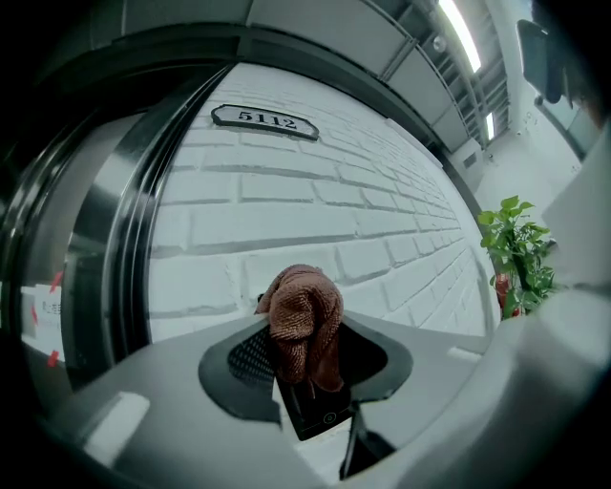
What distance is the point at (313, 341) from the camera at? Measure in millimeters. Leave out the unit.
82

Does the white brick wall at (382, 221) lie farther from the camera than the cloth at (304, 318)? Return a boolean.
True

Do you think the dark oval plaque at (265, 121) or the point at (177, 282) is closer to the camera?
point at (177, 282)

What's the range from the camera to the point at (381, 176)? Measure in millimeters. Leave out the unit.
377

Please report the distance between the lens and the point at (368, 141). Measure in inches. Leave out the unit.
19.2

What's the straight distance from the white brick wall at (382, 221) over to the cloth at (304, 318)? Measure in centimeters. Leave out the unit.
27.3

